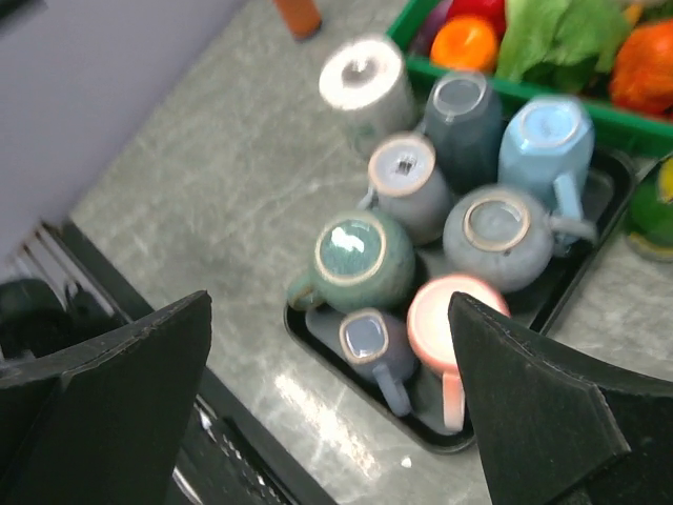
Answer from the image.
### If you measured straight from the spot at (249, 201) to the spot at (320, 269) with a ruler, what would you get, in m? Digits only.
0.229

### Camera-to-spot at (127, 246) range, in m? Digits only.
0.631

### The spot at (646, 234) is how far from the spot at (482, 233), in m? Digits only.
0.139

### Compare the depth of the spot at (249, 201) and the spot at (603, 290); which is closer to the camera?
spot at (603, 290)

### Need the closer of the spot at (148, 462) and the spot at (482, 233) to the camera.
spot at (148, 462)

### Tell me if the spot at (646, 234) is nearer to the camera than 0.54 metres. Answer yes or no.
Yes.

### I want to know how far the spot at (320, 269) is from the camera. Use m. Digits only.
0.398

